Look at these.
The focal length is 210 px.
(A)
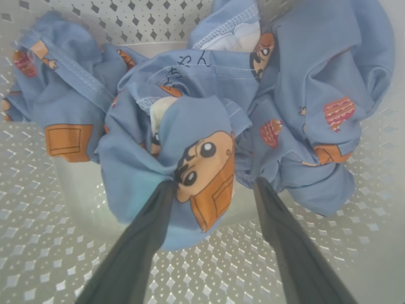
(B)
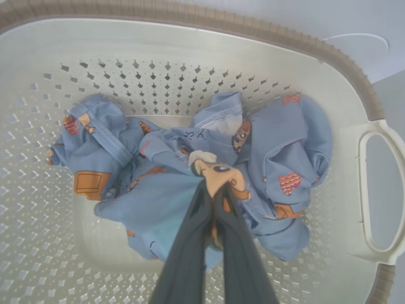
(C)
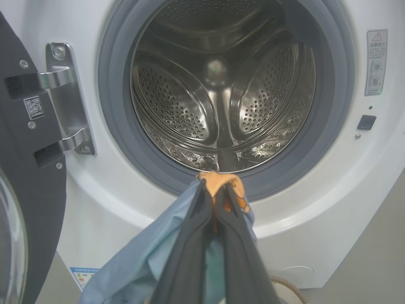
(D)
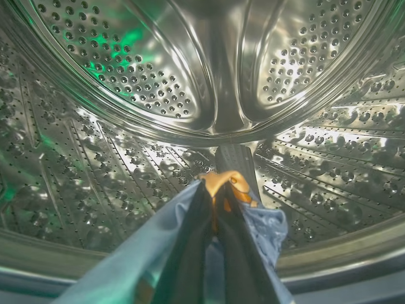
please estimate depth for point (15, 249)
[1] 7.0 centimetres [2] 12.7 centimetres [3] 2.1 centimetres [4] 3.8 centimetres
2
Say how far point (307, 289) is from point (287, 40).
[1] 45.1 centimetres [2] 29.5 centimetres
2
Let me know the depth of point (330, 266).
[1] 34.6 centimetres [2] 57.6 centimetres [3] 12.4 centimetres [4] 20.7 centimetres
3
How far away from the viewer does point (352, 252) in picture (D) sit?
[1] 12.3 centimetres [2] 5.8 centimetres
1
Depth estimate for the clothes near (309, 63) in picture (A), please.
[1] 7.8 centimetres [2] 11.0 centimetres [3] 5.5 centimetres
2
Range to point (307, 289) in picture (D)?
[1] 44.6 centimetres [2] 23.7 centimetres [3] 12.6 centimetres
3
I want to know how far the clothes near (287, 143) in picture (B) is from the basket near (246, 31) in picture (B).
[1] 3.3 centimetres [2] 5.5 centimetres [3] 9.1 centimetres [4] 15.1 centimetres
3
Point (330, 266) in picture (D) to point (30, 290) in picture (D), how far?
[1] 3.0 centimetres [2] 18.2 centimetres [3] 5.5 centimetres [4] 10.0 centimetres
2
